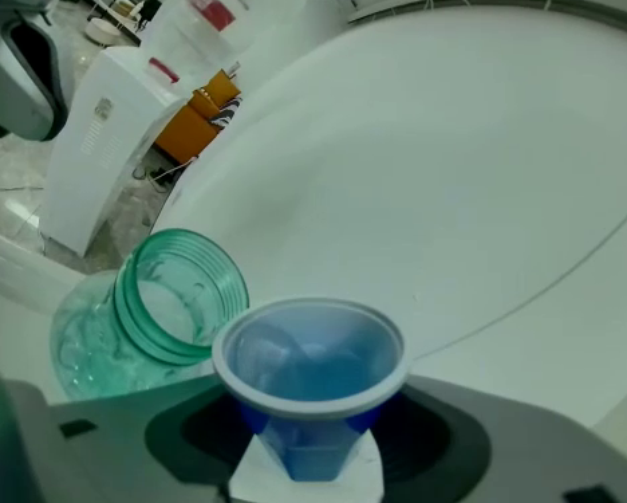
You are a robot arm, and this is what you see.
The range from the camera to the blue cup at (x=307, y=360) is 95 millimetres.
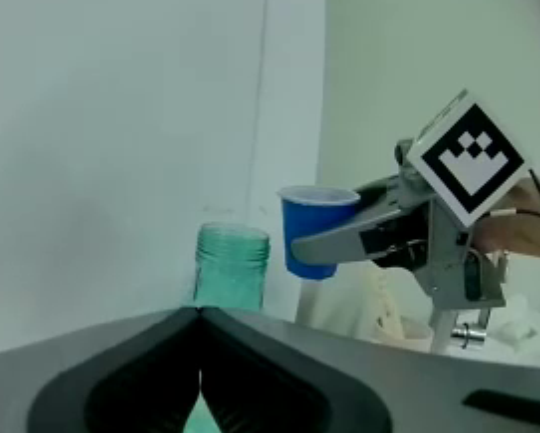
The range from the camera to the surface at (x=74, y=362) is 66 millimetres.
